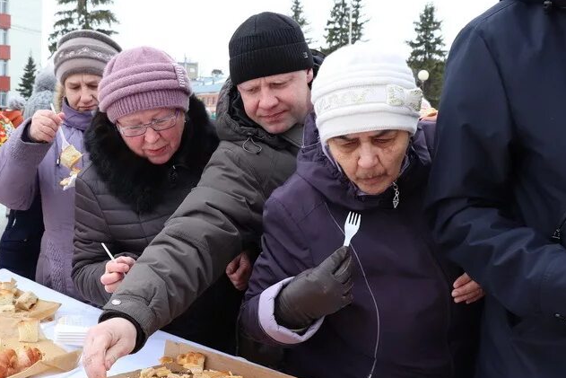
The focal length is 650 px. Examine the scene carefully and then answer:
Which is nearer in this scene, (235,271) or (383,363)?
(383,363)

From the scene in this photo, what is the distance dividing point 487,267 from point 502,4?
0.53 m

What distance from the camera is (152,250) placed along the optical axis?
158 cm

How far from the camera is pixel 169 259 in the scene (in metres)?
1.57

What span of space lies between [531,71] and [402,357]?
69cm

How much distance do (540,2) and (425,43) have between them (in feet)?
77.5

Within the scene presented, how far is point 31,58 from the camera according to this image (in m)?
29.0

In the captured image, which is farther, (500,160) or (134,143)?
(134,143)

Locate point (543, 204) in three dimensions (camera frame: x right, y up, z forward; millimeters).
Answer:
(505, -31, 1325)

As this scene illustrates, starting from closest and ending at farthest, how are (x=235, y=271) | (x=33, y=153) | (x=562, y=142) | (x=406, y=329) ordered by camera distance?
(x=562, y=142) < (x=406, y=329) < (x=235, y=271) < (x=33, y=153)

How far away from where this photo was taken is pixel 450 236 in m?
1.35

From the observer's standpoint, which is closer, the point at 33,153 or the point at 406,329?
the point at 406,329

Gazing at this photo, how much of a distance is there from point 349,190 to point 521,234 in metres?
0.40

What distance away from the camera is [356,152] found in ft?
4.73

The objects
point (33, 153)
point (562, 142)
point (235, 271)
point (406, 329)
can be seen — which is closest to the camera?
point (562, 142)

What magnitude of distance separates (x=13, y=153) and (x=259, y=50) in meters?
1.15

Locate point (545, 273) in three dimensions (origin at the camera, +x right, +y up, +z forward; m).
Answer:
(0.45, -0.15, 1.17)

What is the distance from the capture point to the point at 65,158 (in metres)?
2.48

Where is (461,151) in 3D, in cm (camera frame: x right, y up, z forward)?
(35, 7, 133)

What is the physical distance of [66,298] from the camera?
229 centimetres

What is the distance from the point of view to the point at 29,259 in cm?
302

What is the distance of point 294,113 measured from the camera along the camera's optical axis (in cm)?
190

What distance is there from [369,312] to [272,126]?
0.62m
